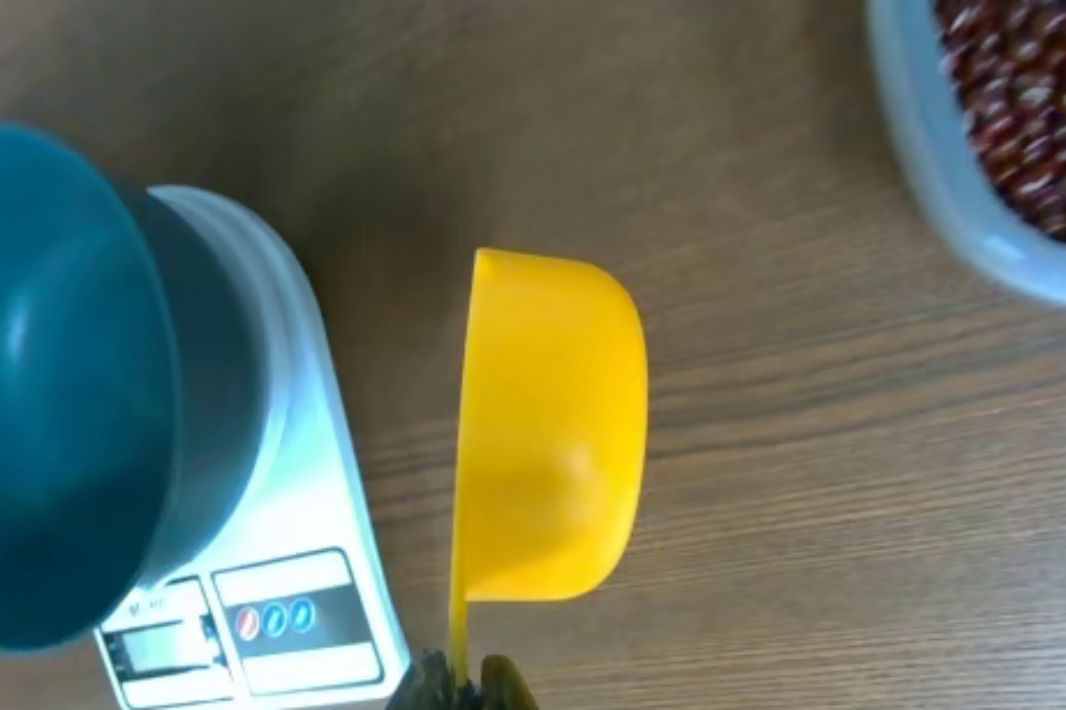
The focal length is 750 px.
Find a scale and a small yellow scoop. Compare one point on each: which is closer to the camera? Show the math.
Scale: pixel (262, 634), depth ≈ 30.7 cm
Small yellow scoop: pixel (551, 463), depth ≈ 10.9 cm
Compare the depths: 10.9 < 30.7
Answer: small yellow scoop
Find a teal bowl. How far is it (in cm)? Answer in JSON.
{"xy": [47, 385], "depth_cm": 31.8}
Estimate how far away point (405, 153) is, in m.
0.293
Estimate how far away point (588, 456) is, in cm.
11.0
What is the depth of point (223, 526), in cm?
28.4
